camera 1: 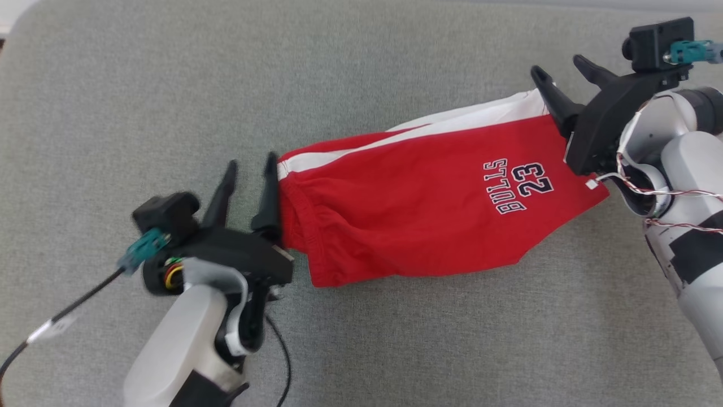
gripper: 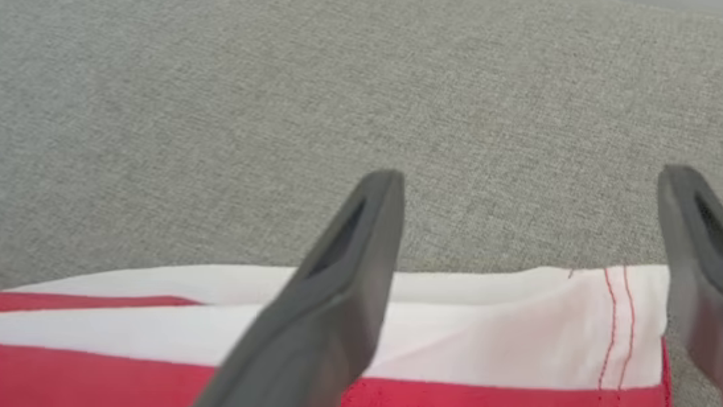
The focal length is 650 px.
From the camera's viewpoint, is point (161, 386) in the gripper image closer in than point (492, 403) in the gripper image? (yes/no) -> no
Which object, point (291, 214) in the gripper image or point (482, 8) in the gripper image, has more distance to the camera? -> point (482, 8) in the gripper image
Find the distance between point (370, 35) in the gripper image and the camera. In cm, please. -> 27.3 cm
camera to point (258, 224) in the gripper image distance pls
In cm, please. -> 22.7 cm
